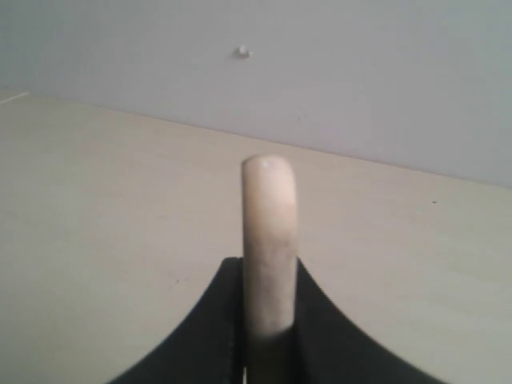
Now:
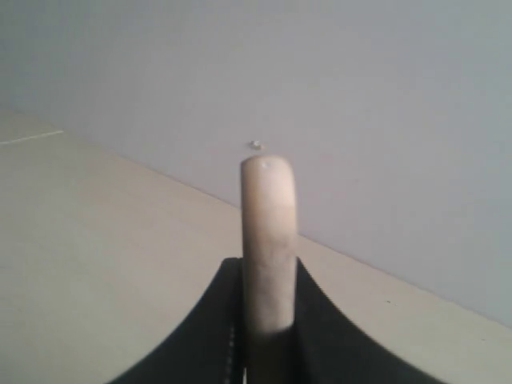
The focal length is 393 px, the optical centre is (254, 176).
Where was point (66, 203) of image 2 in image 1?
[38, 162]
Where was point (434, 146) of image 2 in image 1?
out of view
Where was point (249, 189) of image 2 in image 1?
moved
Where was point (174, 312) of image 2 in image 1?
[177, 258]
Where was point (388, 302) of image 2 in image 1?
[432, 202]
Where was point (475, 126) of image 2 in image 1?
out of view
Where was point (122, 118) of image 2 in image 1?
[84, 57]
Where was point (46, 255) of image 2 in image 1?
[19, 222]
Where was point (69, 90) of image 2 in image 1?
[19, 38]
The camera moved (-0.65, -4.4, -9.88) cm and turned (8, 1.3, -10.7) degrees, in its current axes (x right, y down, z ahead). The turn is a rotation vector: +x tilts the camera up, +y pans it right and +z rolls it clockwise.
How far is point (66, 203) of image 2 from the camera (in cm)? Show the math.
Same point in image 1: (38, 162)
Lens distortion: small
With the camera's turn undone = (38, 162) rotated by (-8, -1.3, 10.7) degrees = (28, 176)
Disparity in x = 28 - 66 = -38 px
Pixels from centre = 28 - 254 = -226 px
Depth = (focal length · move right - pixels from centre · move ahead) / disparity = (393 · (-0.65) - (-226) · (-9.88)) / (-38) = (-255.45 - 2232.88) / (-38) = -2488.33 / (-38) = 65.5 cm
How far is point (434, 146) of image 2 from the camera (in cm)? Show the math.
Same point in image 1: out of view, so can't triangulate
Depth ≈ 50.7 cm
